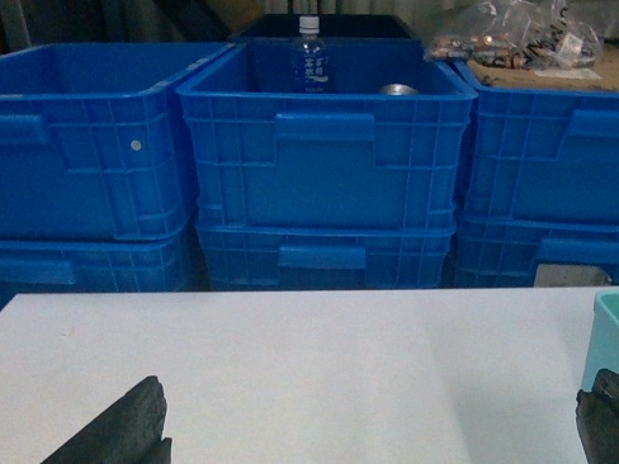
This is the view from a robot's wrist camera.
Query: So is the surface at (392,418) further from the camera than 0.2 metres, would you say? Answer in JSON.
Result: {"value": true}
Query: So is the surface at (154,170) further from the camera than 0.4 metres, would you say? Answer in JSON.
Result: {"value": true}
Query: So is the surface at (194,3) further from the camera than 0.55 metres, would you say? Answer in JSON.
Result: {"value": true}
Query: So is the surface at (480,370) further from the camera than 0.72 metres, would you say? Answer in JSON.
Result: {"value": false}
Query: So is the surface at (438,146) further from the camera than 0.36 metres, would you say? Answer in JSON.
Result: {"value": true}
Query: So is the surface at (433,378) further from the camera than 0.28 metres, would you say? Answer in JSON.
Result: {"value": true}
